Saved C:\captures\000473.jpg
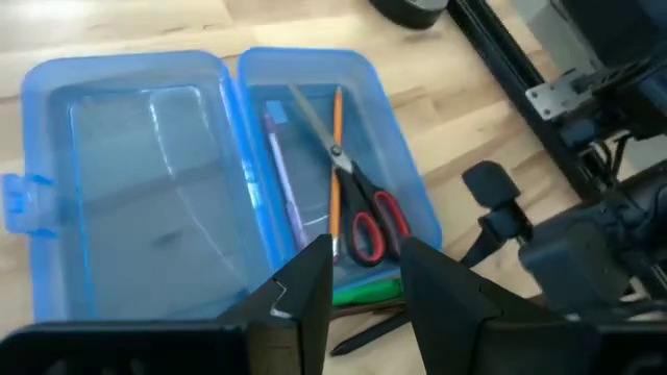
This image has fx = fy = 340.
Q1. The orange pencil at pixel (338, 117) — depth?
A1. The orange pencil at pixel (338, 117) sits 35.1 centimetres from the camera.

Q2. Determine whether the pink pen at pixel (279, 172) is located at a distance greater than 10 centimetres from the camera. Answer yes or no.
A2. Yes

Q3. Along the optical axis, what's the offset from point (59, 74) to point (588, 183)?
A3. Subtracting the depth of point (59, 74) from that of point (588, 183) gives 18.1 centimetres.

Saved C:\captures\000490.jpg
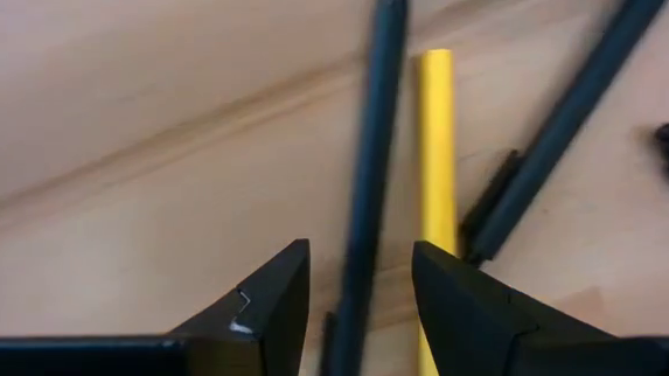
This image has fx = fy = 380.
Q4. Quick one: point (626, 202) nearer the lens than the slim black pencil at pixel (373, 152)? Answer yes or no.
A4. No

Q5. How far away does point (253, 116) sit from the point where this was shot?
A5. Seen from the camera, point (253, 116) lies at a depth of 12.3 centimetres.

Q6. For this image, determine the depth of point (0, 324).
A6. The camera is separated from point (0, 324) by 12.2 centimetres.

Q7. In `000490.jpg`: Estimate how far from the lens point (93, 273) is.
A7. The photo places point (93, 273) at a depth of 12.4 centimetres.

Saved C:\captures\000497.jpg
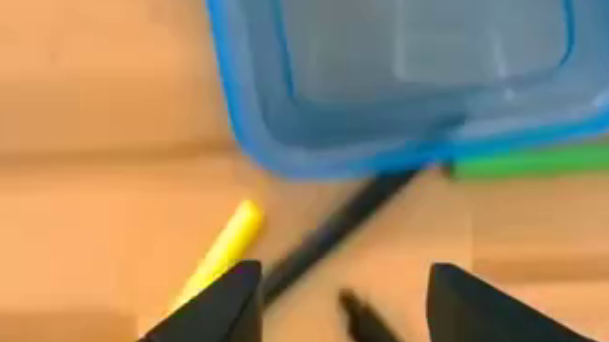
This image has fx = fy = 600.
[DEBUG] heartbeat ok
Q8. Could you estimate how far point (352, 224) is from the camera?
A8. The camera sees point (352, 224) at a depth of 23.8 centimetres.

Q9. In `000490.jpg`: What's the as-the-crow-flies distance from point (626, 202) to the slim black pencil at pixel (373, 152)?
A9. The slim black pencil at pixel (373, 152) lies at a distance from point (626, 202) of about 10.8 centimetres.

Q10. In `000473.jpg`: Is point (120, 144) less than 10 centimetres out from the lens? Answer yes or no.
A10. No

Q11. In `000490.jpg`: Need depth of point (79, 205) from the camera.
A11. The depth of point (79, 205) is 11.9 centimetres.

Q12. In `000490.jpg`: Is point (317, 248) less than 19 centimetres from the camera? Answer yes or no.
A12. Yes

